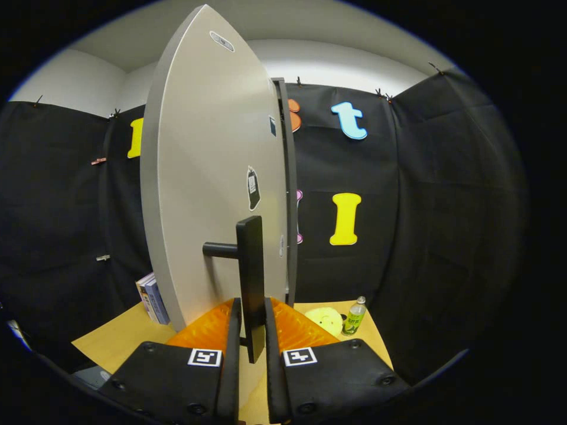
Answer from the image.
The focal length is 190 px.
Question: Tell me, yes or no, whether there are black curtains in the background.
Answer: Yes, there are.

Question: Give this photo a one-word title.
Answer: Handle

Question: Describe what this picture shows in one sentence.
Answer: A gripper with two black, marker-tagged fingers holds the dark handle of a tall grey door, with black curtains decorated with colourful letter shapes behind it.

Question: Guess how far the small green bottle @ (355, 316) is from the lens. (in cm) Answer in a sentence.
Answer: The scene depth at the small green bottle @ (355, 316) is 53.6 cm.

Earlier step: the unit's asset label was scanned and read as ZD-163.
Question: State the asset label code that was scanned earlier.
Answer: ZD-163

